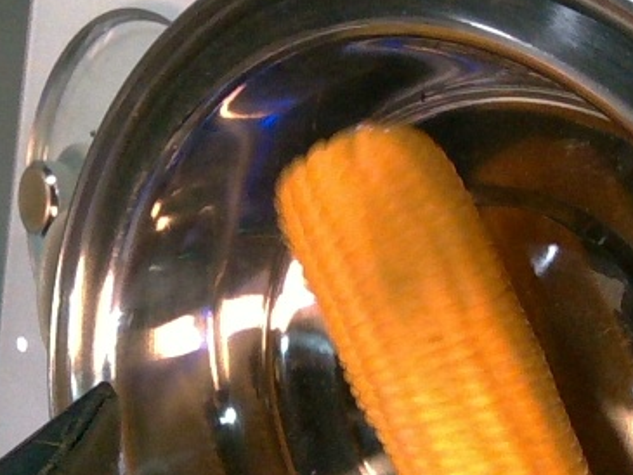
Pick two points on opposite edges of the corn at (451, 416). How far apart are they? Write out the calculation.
True span ≈ 4.9 cm
Opposite edges: (384, 446), (551, 373)
Span in pixels = √((551 − 384)² + (446 − 373)²) = 182 px
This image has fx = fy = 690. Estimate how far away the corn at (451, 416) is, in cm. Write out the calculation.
Depth = focal length × true span / span in pixels = 690 × 4.9 / 182 = 18.6 cm
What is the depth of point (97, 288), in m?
0.215
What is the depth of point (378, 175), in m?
0.182
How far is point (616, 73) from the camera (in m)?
0.113
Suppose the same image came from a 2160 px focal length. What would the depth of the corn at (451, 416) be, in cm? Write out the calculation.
Depth = focal length × true span / span in pixels = 2160 × 4.9 / 182 = 58.2 cm
